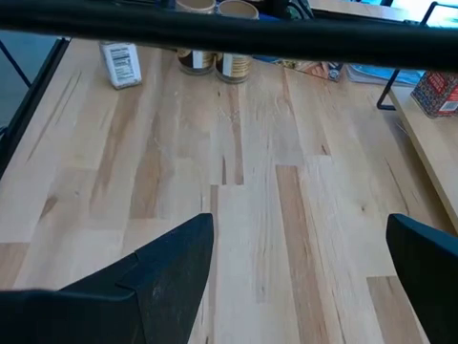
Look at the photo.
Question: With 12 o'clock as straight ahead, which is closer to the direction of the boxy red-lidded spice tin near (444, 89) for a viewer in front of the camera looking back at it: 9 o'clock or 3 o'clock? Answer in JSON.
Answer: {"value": "9 o'clock"}

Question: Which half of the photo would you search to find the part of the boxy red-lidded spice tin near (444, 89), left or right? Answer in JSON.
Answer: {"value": "right"}

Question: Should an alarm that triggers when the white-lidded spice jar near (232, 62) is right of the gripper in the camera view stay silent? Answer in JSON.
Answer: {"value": "yes"}

